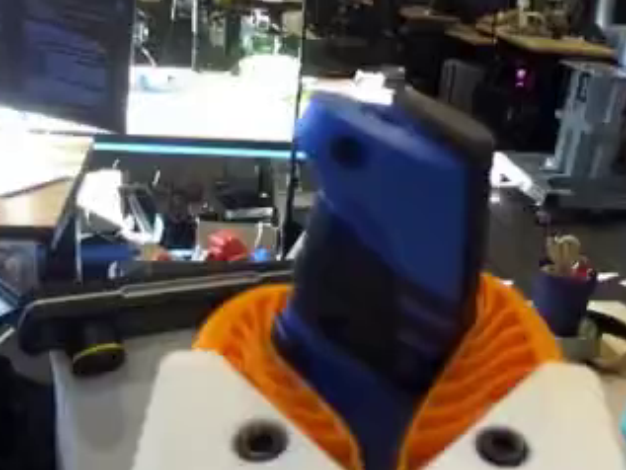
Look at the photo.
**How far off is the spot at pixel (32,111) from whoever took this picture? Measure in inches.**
From where the picture was taken, the spot at pixel (32,111) is about 56.9 in away.

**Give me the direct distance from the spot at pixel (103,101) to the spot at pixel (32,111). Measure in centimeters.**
Straight-line distance, the spot at pixel (103,101) to the spot at pixel (32,111): 15.3 cm.

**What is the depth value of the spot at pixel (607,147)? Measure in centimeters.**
The spot at pixel (607,147) appears at a camera distance of 424.3 cm.

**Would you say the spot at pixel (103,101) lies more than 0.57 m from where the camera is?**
yes

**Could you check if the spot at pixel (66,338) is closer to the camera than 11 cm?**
no

